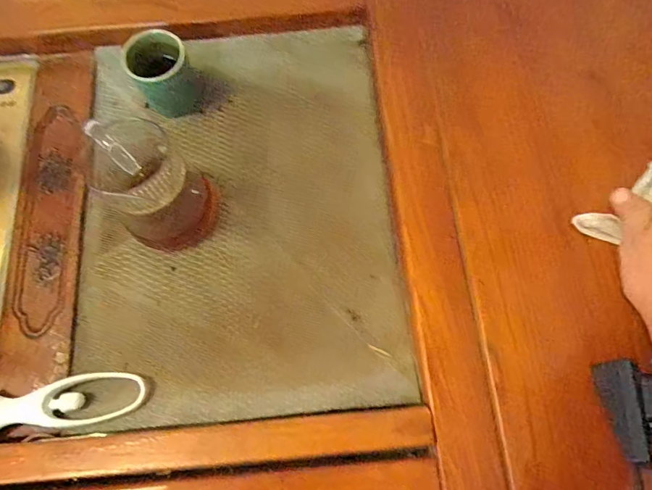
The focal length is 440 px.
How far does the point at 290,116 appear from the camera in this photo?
46.9 cm

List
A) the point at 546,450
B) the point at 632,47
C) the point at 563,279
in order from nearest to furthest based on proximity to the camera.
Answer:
the point at 546,450, the point at 563,279, the point at 632,47

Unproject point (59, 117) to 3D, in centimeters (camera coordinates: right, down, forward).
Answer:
(-27.2, -13.0, 44.4)

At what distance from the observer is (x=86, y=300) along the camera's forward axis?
0.407 metres

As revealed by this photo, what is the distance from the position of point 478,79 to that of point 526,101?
0.051 m

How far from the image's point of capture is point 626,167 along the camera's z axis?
40.6 cm

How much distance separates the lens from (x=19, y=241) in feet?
1.330

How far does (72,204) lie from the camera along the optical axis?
41.9 cm

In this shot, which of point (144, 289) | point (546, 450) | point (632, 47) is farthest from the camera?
point (632, 47)

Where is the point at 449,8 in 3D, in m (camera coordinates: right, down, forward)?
(0.133, -0.256, 0.470)

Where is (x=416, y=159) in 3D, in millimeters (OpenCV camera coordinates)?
(85, -81, 409)

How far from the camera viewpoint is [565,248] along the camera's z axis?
14.86 inches

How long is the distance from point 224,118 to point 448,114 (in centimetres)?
23.1

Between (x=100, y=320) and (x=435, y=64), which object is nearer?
(x=100, y=320)

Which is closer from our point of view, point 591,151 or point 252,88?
point 591,151

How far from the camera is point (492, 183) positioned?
1.320 feet

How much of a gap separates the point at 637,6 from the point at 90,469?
2.226 ft

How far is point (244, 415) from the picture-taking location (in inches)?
14.43

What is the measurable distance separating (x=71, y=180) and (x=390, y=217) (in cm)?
30.8

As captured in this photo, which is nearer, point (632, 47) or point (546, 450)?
point (546, 450)

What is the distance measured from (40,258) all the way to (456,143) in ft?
1.340

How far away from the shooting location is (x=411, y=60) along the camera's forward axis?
445mm

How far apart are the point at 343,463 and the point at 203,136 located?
1.108ft
